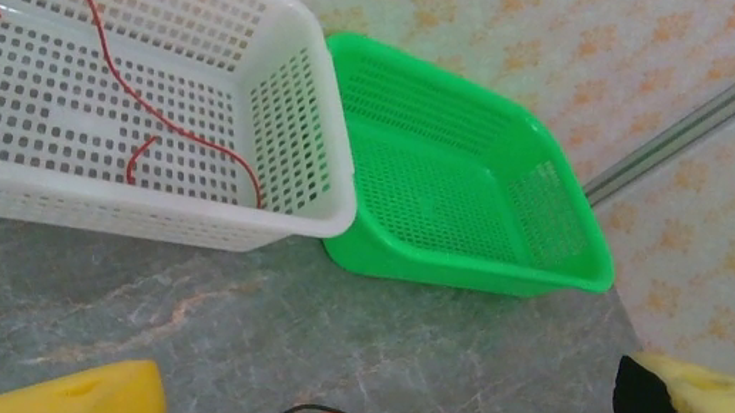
I need the approach-axis distance from the fingertips to the white basket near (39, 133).
A: 31 cm
B: 8 cm
C: 4 cm
D: 16 cm
=> A
What's the horizontal offset of the white basket from the tool tip in this view?
A: right 26 cm
B: left 26 cm
=> B
